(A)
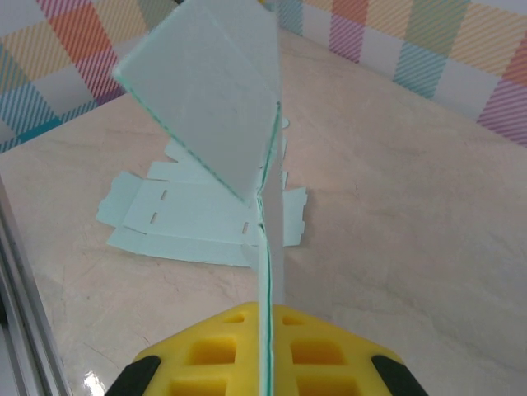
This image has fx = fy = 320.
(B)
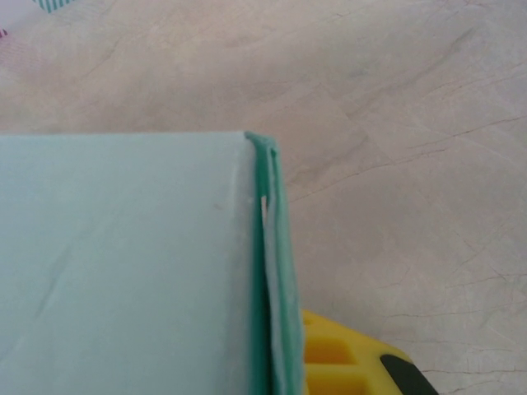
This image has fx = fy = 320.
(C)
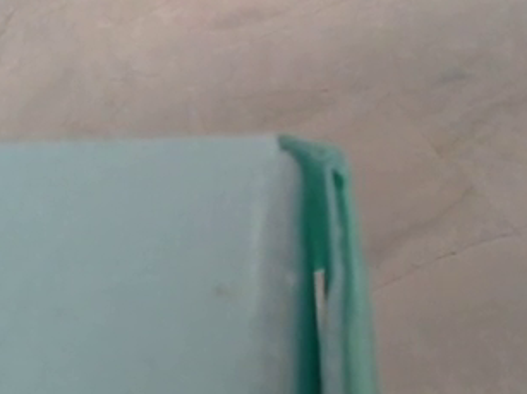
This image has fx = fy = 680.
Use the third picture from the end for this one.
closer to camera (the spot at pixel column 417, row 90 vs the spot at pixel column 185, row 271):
the spot at pixel column 185, row 271
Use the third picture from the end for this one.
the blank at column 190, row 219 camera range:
48.5 centimeters
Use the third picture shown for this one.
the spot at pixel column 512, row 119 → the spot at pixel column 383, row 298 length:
8.4 centimeters
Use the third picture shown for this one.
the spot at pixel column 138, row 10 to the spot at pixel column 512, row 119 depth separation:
13.2 centimeters
